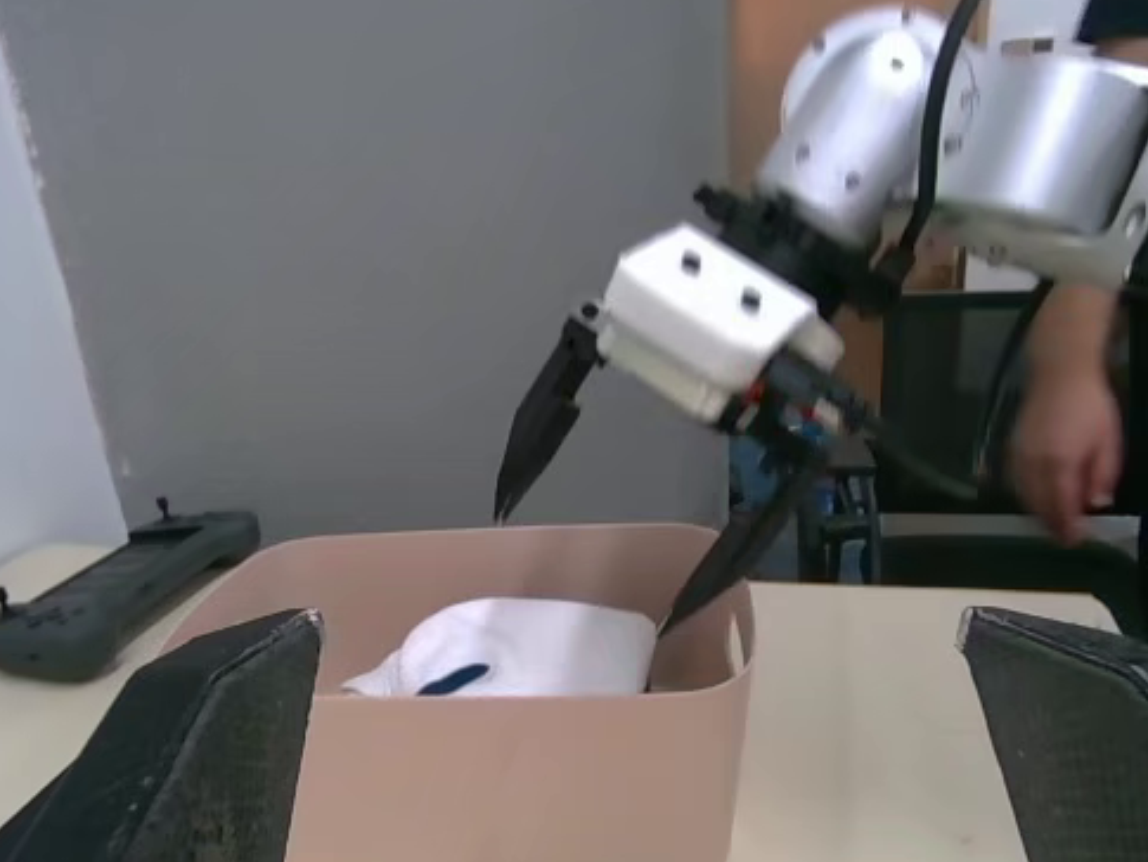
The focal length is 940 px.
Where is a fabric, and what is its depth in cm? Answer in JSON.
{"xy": [500, 645], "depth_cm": 39.6}
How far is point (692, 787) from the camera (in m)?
0.335
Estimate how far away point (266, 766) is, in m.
0.082
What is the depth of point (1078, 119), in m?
0.265
